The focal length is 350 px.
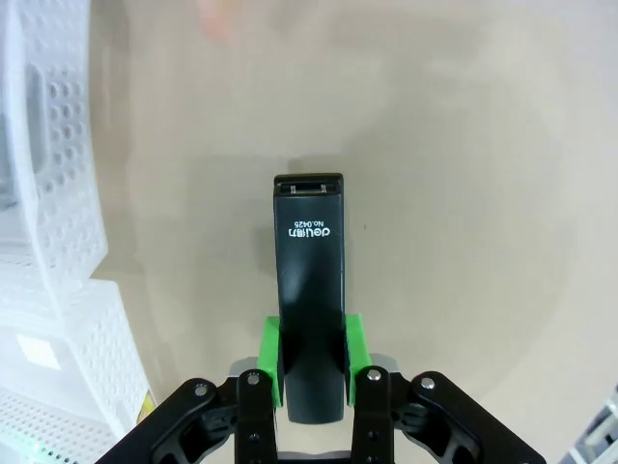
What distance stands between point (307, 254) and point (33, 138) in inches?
5.19

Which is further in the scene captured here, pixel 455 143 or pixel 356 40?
pixel 455 143

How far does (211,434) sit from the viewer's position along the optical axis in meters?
0.095

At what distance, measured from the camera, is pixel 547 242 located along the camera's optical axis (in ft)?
0.652

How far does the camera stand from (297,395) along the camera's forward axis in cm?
14.0

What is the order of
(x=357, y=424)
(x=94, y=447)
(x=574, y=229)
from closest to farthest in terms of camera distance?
(x=357, y=424) → (x=574, y=229) → (x=94, y=447)

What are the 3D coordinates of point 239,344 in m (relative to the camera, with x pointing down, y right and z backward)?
(0.075, -0.050, -0.238)

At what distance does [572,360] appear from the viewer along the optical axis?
24.5 cm

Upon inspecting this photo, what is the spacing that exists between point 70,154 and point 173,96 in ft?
0.214

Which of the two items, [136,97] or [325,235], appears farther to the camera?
[136,97]

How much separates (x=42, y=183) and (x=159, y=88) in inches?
3.16

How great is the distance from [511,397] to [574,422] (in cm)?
15.4

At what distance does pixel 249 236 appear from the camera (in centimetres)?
20.3

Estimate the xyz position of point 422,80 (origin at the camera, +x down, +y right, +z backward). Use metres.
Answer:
(-0.081, 0.058, -0.163)

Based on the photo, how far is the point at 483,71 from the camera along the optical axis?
15.8cm

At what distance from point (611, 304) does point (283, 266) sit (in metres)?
0.291

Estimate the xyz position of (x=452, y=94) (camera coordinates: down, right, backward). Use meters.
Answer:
(-0.076, 0.075, -0.165)

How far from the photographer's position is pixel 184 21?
15.2cm

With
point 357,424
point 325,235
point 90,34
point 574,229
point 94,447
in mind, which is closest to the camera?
point 357,424

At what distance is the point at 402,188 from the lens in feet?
0.617

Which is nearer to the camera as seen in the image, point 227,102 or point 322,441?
point 227,102

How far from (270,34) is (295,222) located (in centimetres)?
10.2

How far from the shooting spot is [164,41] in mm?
156
